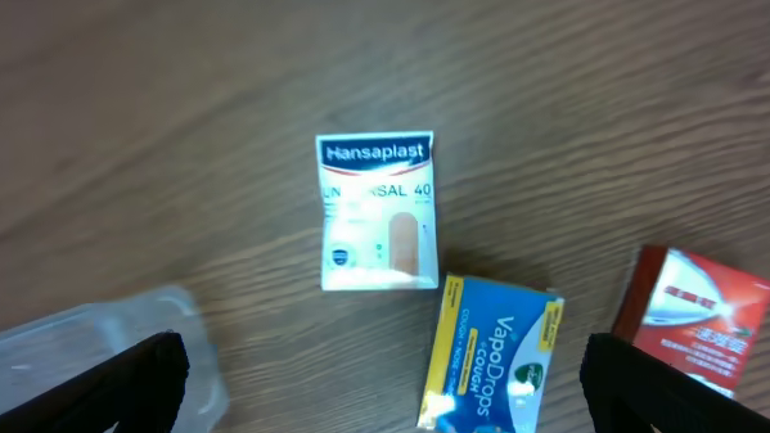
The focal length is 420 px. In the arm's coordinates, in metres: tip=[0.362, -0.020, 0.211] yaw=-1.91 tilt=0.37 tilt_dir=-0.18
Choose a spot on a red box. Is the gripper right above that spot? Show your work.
Red box: pixel (692, 314)
Going straight down, the gripper lands at: (396, 240)
Offset right in the picture: about 0.194 m
Offset up in the picture: about -0.046 m
Picture right, in the arm's axes = (cos(yaw), sin(yaw)) = (cos(-1.91), sin(-1.91)) = (-0.333, -0.943)
Picture up, in the arm's axes = (-sin(yaw), cos(yaw)) = (0.943, -0.333)
Move = offset right * picture right + offset up * picture up = 0.194 * (-0.333, -0.943) + (-0.046) * (0.943, -0.333) = (-0.108, -0.168) m
New position = tip + move = (0.362, -0.020) + (-0.108, -0.168) = (0.254, -0.188) m
Length of the move = sqrt((-0.108)^2 + (-0.168)^2) = 0.200 m
Lined up (within 0.02 m)? 0.200 >= 0.02, so no
